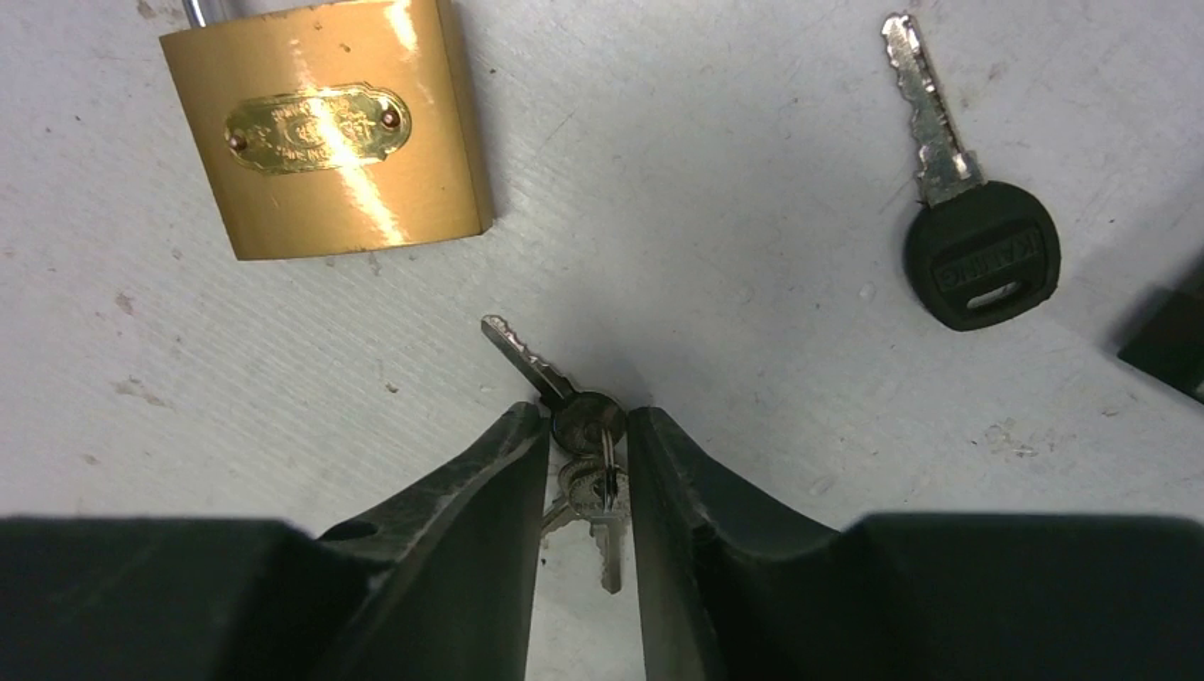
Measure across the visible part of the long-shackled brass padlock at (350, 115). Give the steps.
Physical size ≈ 5.6 cm
Endpoints: (193, 136), (470, 100)
Size in the image = √((470 - 193)² + (136 - 100)²) = 279 px
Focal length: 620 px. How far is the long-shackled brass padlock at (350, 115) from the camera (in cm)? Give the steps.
Distance from the camera = focal length · physical size / size in the image = 620 · 5.6 / 279 = 12.4 cm
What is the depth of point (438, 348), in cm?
15.0
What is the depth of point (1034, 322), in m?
0.130
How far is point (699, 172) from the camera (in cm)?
12.6
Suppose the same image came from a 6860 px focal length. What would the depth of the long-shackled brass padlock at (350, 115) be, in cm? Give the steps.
Distance from the camera = focal length · physical size / size in the image = 6860 · 5.6 / 279 = 137.7 cm
